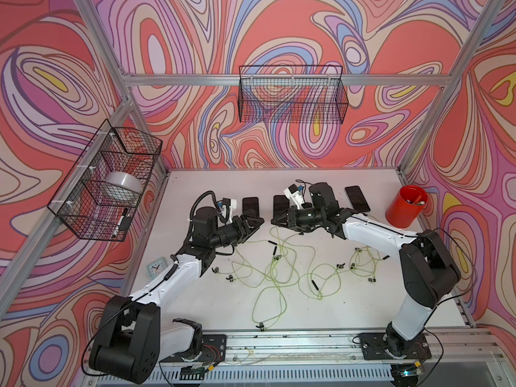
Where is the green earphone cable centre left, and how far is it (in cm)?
(266, 326), 79.6 cm
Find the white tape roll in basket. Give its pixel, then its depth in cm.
(126, 180), 75.3 cm
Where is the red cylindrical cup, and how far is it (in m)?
(410, 201), 1.013 m
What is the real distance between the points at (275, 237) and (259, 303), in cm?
24.5
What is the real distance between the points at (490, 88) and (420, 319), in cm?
71.4
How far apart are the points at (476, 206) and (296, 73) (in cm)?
76.0
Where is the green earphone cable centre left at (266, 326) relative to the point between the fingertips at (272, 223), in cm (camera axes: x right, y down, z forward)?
-1.7, 32.3, -3.7
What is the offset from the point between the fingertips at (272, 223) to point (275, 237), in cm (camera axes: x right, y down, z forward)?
1.1, 7.3, 14.3
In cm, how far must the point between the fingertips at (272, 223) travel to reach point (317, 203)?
18.3
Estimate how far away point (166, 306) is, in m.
0.487
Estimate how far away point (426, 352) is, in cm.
73.8
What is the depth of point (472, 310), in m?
0.852
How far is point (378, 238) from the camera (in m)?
0.563
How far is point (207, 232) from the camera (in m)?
0.657
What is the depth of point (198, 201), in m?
0.645
